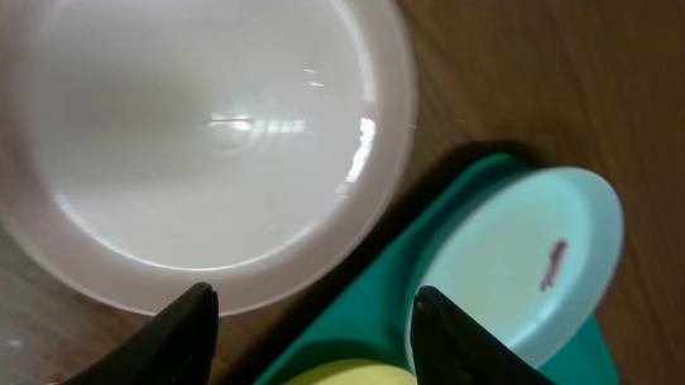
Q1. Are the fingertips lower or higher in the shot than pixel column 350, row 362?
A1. Higher.

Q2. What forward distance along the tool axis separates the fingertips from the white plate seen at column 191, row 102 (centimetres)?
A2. Around 10.3 cm.

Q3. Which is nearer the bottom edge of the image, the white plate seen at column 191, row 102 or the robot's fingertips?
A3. The robot's fingertips.

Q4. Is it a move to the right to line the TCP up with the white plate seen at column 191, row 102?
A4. No.

